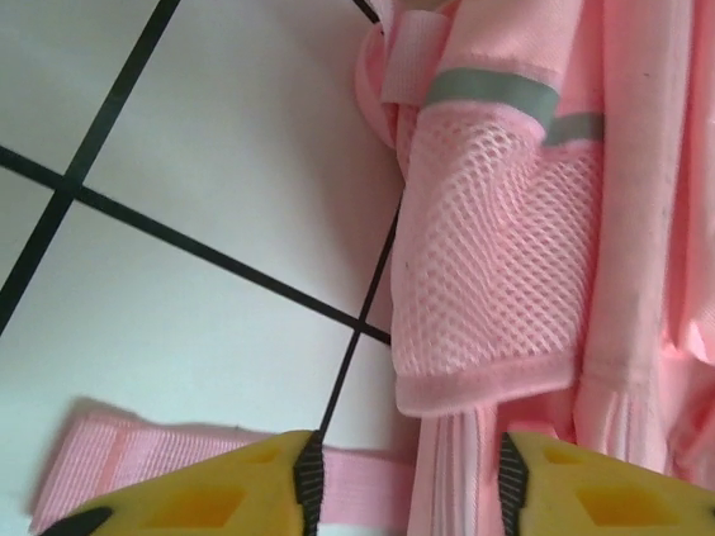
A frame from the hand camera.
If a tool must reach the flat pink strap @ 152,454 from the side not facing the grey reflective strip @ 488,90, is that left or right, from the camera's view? Left.
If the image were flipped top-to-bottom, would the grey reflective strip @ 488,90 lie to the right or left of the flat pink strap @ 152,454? Right.
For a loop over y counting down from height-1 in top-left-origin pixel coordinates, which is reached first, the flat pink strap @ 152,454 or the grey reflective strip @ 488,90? The flat pink strap.
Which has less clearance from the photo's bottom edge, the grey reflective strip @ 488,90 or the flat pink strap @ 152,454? The flat pink strap.
